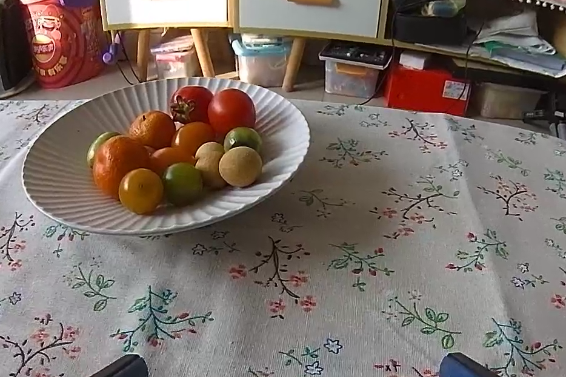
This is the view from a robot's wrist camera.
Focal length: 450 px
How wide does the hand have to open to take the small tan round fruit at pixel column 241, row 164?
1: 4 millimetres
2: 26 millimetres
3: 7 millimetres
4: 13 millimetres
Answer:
2
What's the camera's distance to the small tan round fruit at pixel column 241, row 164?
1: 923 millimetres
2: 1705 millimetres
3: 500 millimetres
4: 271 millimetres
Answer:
4
